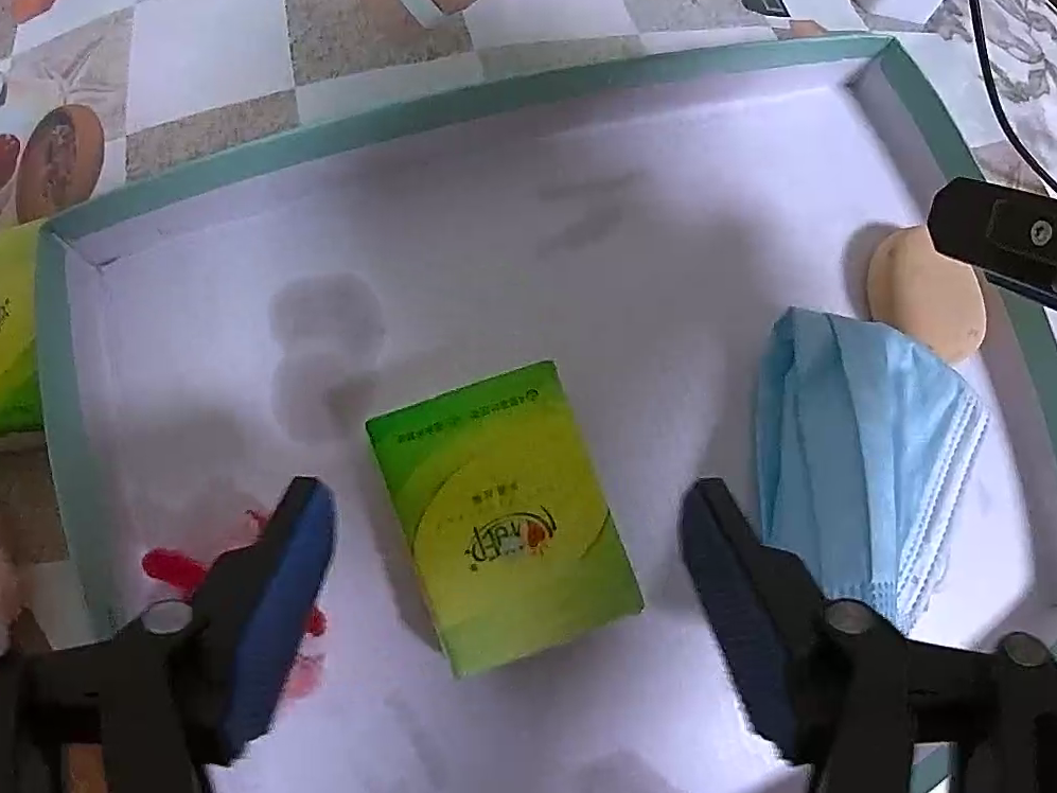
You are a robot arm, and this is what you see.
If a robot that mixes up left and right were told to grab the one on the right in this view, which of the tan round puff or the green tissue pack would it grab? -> the green tissue pack
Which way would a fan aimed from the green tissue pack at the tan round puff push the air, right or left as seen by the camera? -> right
